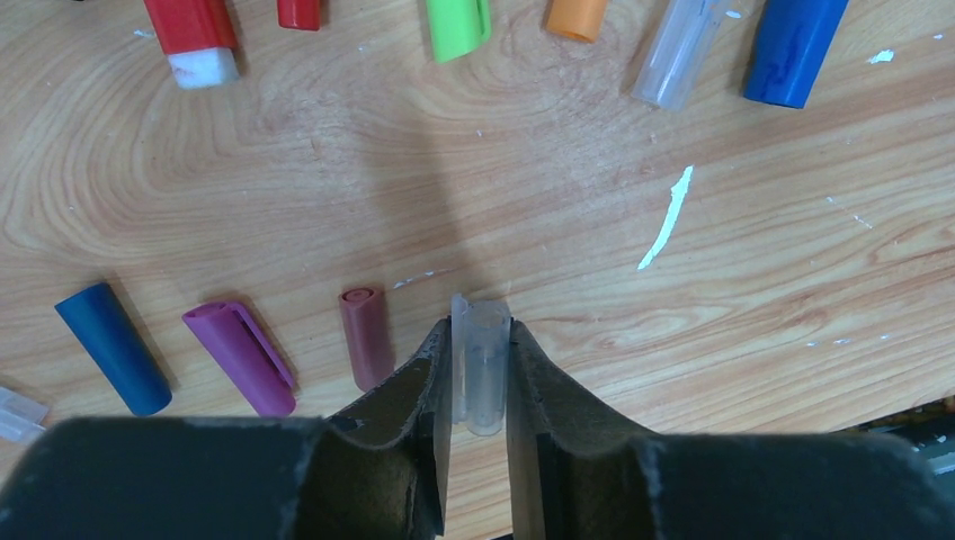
Compare the green pen and the blue cap located at column 94, row 315: which is nearer the fingertips? Answer: The green pen.
